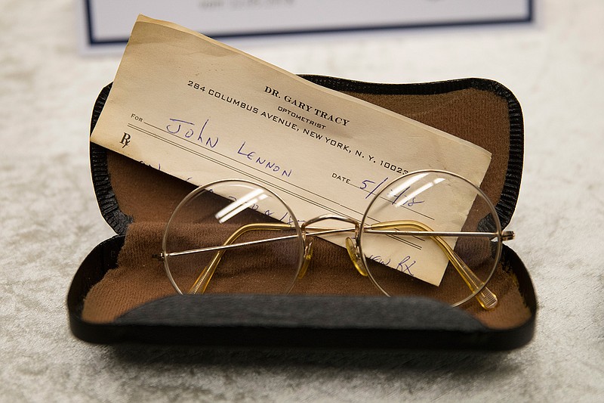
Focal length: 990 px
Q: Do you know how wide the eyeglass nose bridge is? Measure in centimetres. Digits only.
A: 2.1
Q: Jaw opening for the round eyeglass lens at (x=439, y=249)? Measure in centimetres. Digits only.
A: 5.1
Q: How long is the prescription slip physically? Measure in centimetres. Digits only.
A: 14.1
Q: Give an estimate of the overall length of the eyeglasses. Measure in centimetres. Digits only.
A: 12.6
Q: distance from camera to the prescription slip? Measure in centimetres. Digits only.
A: 36.8
